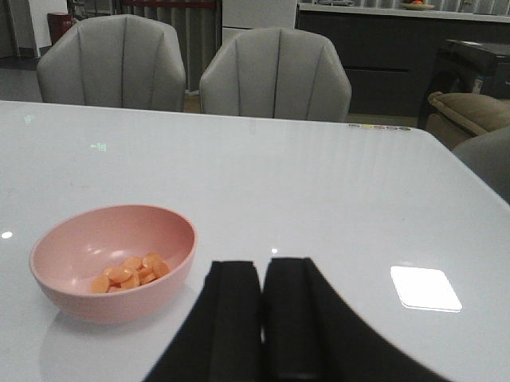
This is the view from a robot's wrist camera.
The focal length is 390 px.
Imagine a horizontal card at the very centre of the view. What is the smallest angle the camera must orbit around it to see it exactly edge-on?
27 degrees
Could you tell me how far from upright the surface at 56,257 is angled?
37 degrees
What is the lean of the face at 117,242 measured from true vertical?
25 degrees
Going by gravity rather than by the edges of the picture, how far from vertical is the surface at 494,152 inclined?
32 degrees
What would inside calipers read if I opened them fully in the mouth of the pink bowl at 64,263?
126 mm
